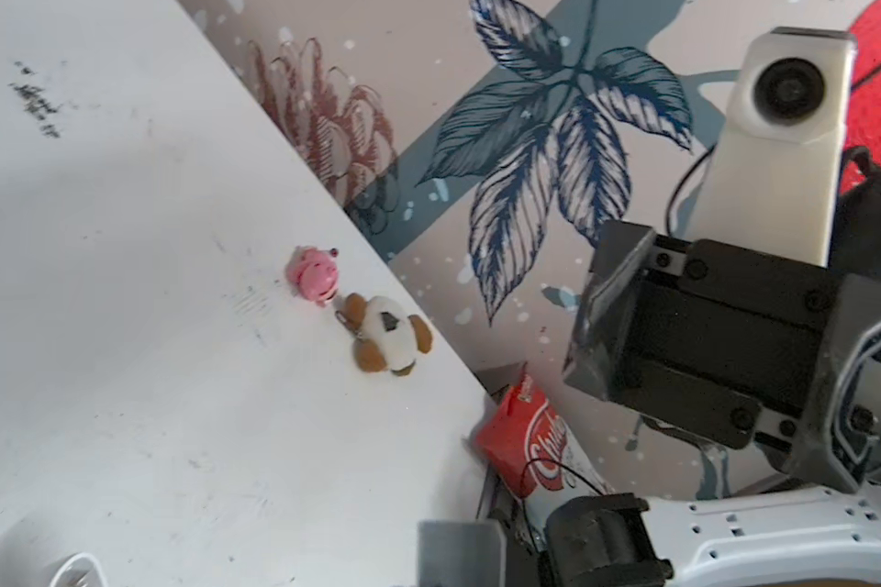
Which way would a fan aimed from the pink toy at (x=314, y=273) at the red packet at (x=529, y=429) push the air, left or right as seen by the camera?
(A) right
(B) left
A
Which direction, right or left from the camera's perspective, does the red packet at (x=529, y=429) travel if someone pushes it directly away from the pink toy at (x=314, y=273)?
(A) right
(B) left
A
